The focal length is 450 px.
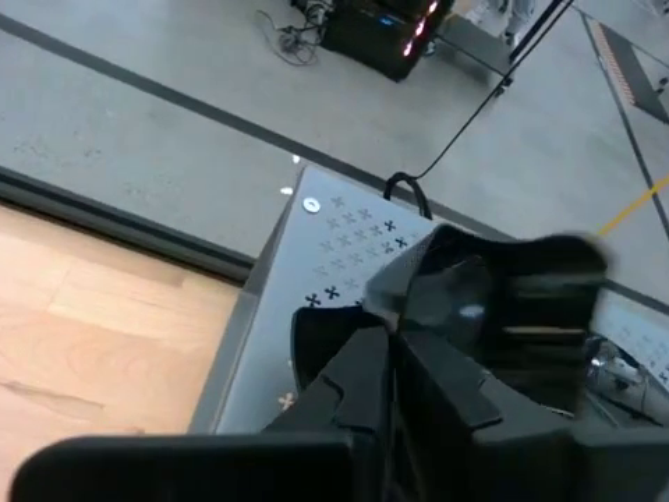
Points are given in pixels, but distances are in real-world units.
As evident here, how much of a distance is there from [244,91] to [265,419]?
5.869ft

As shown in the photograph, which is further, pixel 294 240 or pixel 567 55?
pixel 567 55

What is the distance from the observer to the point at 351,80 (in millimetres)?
2126

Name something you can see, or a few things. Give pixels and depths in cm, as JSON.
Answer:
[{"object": "glossy black mini plate", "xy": [494, 301], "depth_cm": 15.2}]

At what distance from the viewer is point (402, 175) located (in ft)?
4.937

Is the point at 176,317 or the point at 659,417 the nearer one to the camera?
the point at 659,417

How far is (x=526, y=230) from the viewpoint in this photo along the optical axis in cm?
203.6

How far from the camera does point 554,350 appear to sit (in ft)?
0.479

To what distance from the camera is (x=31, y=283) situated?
30.5 centimetres

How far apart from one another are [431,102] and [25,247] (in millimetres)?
2239

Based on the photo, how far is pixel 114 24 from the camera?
1712 millimetres

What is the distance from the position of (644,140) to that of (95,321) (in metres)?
3.781

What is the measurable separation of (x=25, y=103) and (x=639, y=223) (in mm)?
2879

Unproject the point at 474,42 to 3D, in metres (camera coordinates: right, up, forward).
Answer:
(0.806, 1.199, 2.578)

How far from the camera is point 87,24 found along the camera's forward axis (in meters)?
1.653

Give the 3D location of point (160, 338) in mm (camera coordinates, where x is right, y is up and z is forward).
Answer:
(-122, -62, 320)

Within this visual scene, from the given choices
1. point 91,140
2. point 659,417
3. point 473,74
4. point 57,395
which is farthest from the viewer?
point 473,74

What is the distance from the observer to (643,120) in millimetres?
3340
